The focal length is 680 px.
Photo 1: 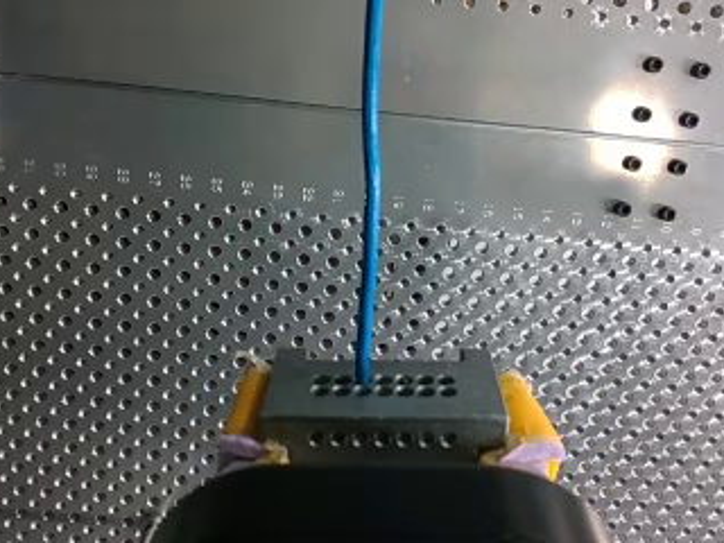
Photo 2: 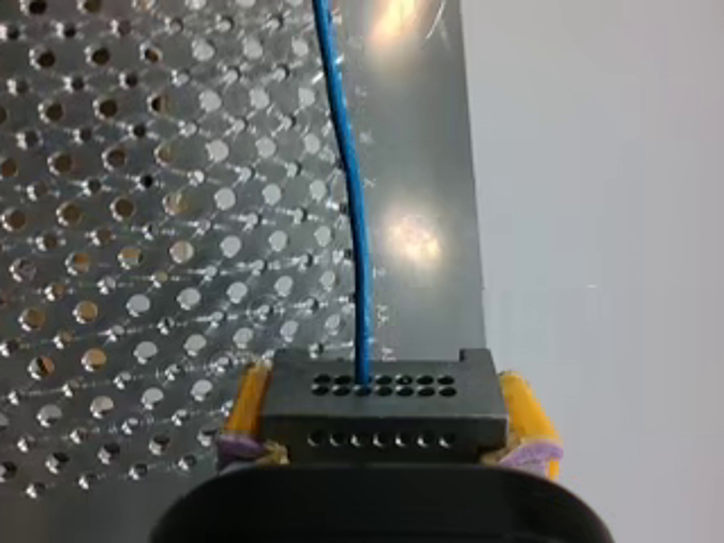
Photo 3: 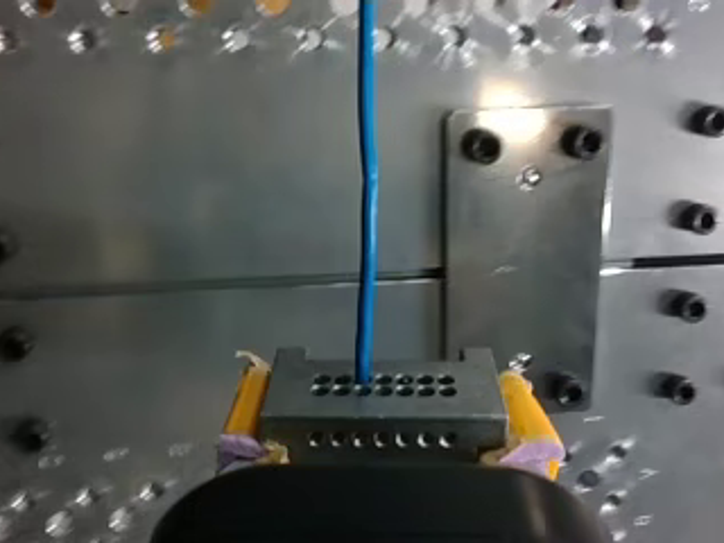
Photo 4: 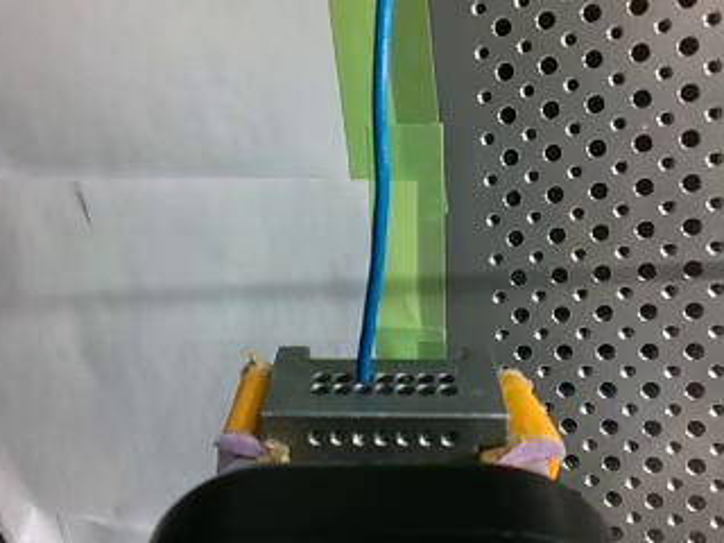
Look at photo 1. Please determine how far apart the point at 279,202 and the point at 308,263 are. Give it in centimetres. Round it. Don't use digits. Five centimetres.
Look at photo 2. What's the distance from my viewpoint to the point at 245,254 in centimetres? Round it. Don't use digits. Twenty-nine centimetres.
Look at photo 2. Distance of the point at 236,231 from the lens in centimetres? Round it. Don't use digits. Twenty-nine centimetres.
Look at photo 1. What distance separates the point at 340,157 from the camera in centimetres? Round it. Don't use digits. Forty-four centimetres.
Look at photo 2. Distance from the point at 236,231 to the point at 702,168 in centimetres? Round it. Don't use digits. Twenty-four centimetres.
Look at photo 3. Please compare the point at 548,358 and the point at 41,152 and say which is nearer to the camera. The point at 41,152.
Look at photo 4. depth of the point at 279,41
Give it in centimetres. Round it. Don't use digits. Thirty-six centimetres.
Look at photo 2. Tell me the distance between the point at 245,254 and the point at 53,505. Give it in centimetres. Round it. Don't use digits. Thirteen centimetres.
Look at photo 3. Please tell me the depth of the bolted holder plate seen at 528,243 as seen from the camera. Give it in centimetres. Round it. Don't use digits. Twenty-one centimetres.
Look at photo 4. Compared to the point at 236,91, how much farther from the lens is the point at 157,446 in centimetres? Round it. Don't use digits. Nine centimetres.
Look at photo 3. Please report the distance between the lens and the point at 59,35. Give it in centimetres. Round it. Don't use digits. Eighteen centimetres.
